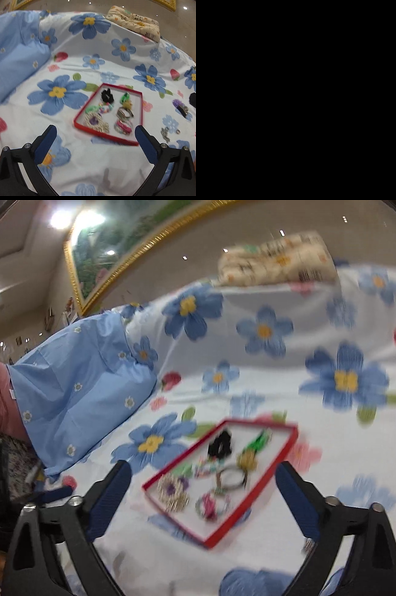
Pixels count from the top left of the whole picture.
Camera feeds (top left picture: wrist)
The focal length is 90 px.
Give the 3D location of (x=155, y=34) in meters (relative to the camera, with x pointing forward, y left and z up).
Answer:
(0.475, -0.435, 0.479)

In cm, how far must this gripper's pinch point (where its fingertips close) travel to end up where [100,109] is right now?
22.8

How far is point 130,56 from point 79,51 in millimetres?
352

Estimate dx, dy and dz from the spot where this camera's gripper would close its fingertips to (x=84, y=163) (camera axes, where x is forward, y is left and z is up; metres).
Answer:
(0.026, 0.025, -0.097)

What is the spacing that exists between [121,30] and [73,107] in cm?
57.0

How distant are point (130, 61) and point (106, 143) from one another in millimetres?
556

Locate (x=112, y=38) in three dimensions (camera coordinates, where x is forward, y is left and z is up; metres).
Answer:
(0.520, -0.097, 0.389)

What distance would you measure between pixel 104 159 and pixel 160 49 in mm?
796

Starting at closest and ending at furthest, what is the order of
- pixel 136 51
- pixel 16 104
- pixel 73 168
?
1. pixel 73 168
2. pixel 16 104
3. pixel 136 51

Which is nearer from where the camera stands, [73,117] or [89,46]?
[73,117]

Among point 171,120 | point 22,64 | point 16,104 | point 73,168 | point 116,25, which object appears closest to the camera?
point 73,168

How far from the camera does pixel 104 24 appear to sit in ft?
1.547

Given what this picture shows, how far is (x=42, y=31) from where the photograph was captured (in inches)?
19.60

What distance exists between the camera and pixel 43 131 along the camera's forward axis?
0.234m

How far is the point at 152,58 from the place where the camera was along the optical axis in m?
0.577

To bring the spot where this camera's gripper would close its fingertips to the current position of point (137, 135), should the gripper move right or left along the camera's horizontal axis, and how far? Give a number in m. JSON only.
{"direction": "right", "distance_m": 0.052}

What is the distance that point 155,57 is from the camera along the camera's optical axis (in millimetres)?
574

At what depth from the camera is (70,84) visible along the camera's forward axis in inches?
17.66

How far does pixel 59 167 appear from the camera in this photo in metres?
0.137

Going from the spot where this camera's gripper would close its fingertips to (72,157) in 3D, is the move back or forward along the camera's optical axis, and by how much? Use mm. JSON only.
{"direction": "forward", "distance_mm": 31}

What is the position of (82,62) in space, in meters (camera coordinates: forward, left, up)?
(0.583, 0.105, 0.239)

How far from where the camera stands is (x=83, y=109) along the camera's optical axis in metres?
0.327

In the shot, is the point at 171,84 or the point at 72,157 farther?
the point at 171,84

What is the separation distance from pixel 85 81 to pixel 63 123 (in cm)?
28.0

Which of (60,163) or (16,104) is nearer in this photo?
(60,163)

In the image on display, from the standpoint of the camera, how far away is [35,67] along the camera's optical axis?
466mm

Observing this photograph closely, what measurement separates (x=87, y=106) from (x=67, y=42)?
49.9 centimetres
